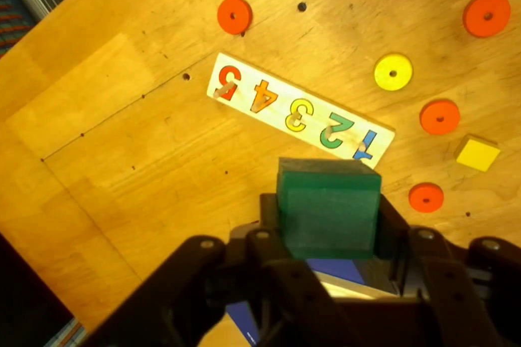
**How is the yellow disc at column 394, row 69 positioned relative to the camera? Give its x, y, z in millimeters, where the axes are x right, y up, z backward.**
(139, 100, -372)

